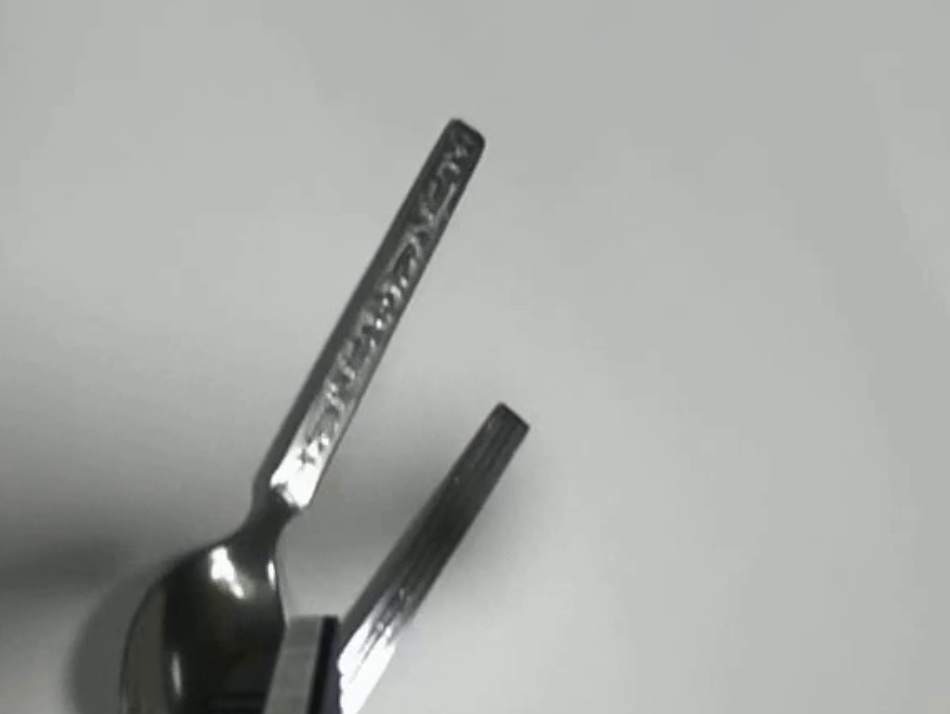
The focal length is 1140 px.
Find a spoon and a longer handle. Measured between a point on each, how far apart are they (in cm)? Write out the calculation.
Spoon: pixel (207, 626), depth ≈ 19.1 cm
Longer handle: pixel (325, 406), depth ≈ 20.7 cm
Offset across the image ≈ 4.3 cm
Depth offset = 20.7 − 19.1 = 1.6 cm
Total distance = √(offset across the image² + depth offset²) = √(4.3² + 1.6²) = 4.6 cm
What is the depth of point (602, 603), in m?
0.239
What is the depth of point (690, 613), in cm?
24.9
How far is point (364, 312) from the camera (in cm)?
20.9
